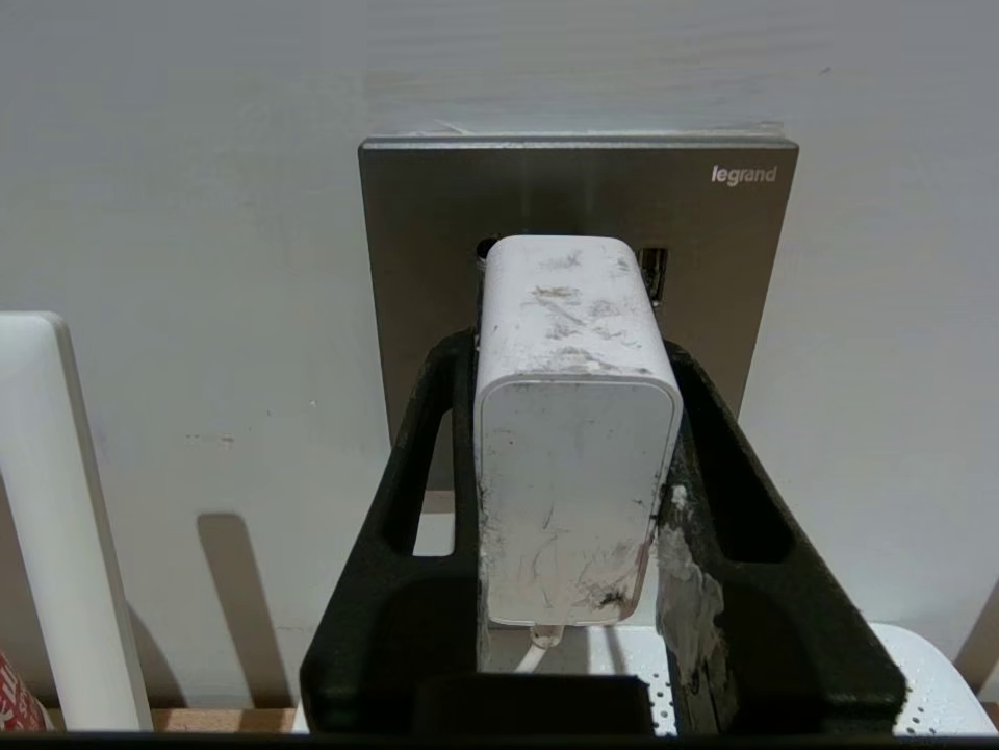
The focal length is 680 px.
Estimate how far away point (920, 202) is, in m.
0.143
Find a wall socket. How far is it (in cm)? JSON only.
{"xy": [728, 240], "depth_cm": 13.8}
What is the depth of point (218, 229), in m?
0.146
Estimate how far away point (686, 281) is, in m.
0.143
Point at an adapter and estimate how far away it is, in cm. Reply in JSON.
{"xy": [569, 417], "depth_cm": 9.7}
